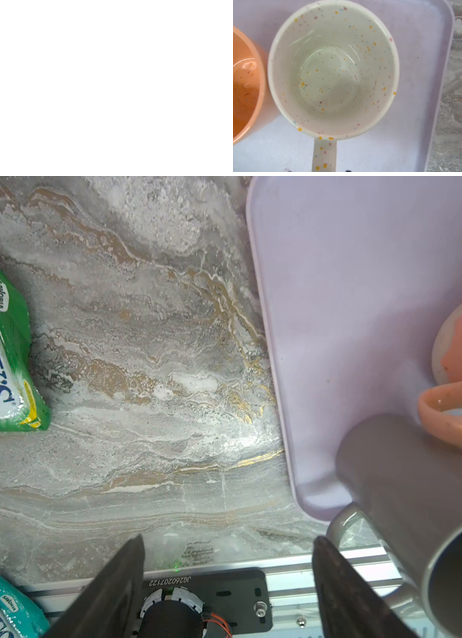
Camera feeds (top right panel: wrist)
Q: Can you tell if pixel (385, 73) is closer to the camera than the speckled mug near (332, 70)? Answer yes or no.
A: Yes.
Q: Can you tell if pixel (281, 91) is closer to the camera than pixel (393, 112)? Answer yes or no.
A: Yes.
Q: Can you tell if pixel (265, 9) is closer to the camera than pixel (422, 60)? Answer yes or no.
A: Yes.
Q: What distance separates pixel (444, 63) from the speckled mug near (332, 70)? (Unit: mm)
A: 131 mm.
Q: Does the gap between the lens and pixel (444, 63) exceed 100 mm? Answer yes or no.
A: Yes.
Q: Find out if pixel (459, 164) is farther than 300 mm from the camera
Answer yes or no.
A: No.
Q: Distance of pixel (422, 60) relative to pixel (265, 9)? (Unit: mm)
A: 209 mm.
